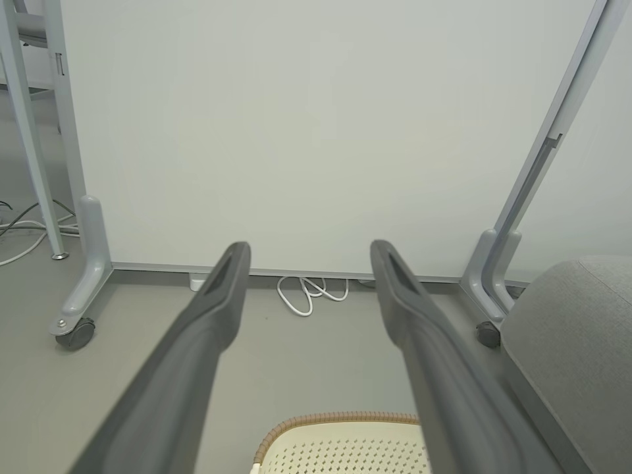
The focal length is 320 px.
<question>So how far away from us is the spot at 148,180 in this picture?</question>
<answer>Around 66.2 centimetres.</answer>
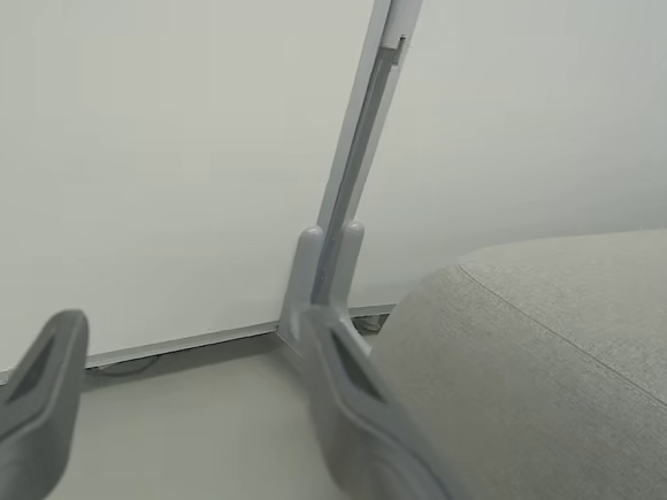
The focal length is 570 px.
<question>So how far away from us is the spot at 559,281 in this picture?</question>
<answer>Around 55.3 centimetres.</answer>
